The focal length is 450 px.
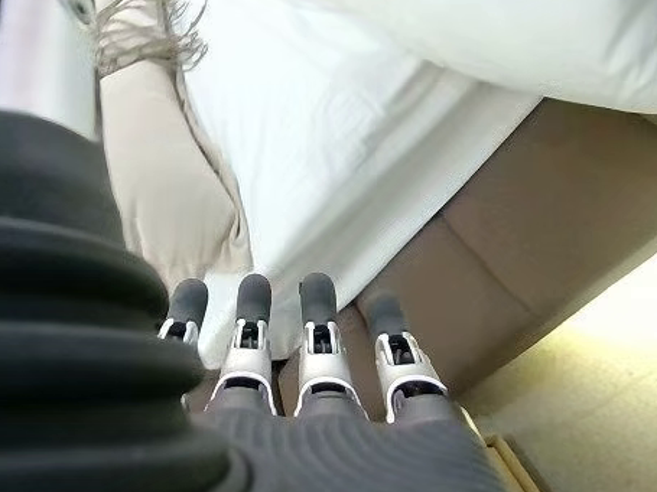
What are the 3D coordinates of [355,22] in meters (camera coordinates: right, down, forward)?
(0.030, -0.253, 0.511)

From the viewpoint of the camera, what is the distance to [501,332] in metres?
0.540

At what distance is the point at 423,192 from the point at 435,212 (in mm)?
33

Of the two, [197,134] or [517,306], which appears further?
[197,134]

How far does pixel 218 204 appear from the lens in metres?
0.632

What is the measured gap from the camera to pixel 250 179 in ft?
1.989

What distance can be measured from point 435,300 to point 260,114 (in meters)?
0.330

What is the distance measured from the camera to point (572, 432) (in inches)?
24.55

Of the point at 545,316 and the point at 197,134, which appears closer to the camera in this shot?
the point at 545,316

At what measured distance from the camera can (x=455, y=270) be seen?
558mm

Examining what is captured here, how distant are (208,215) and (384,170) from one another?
256mm

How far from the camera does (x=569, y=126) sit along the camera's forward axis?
0.500 m

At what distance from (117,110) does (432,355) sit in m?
0.660

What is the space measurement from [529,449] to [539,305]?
0.765 feet

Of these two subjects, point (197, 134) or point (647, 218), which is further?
point (197, 134)

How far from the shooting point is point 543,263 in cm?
50.9

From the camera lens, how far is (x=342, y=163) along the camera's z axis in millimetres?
525

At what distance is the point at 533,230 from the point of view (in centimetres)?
51.2

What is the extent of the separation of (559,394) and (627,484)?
102 millimetres

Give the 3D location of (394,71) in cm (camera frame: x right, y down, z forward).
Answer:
(6.7, -18.1, 47.6)

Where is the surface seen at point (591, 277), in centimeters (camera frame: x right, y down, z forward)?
(24.7, 2.8, 49.8)
